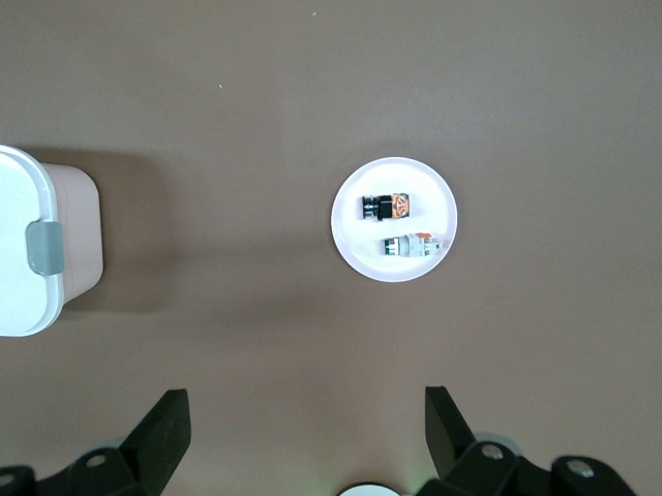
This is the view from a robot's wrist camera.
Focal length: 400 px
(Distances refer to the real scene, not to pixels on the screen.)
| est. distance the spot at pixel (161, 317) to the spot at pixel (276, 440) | 284 mm |
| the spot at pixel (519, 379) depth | 641 mm |
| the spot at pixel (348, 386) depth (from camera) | 656 mm |
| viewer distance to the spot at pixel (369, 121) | 581 mm |
